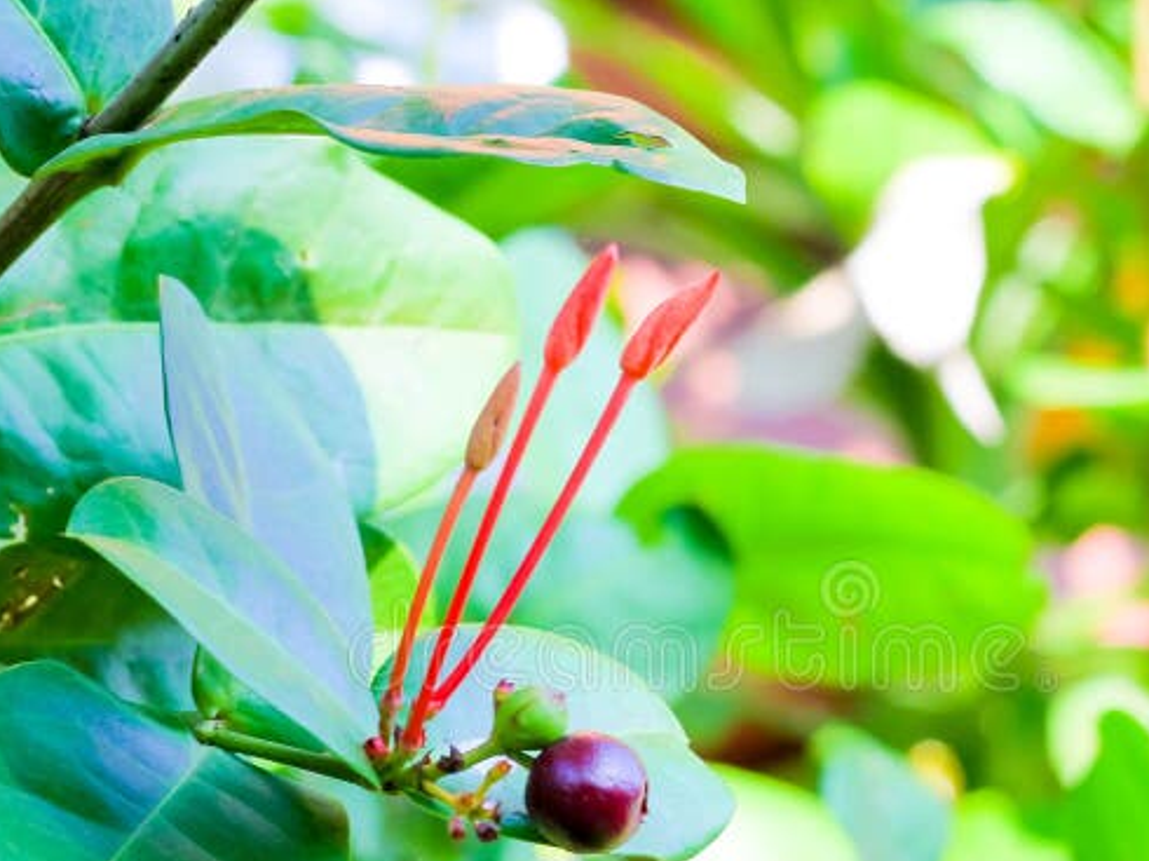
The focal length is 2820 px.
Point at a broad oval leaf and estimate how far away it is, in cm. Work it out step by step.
Pixel: (444, 127)
Edge pixels: (59, 156), (739, 174)
Span in pixels = √((739 − 59)² + (174 − 156)²) = 680 px
Real span ≈ 4.8 cm
Depth = focal length × real span / span in pixels = 2820 × 4.8 / 680 = 19.9 cm
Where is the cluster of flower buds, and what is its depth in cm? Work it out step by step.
Pixel: (526, 721)
Edge pixels: (484, 838), (601, 252)
Span in pixels = √((601 − 484)² + (838 − 252)²) = 598 px
Real span ≈ 4.4 cm
Depth = focal length × real span / span in pixels = 2820 × 4.4 / 598 = 20.7 cm
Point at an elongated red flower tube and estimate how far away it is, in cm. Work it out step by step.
Pixel: (524, 435)
Edge pixels: (411, 721), (608, 247)
Span in pixels = √((608 − 411)² + (721 − 247)²) = 513 px
Real span ≈ 3.9 cm
Depth = focal length × real span / span in pixels = 2820 × 3.9 / 513 = 21.4 cm
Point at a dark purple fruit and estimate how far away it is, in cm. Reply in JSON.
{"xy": [587, 791], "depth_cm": 20.4}
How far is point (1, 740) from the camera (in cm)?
20.7
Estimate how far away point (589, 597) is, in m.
0.318
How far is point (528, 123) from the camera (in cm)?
20.1
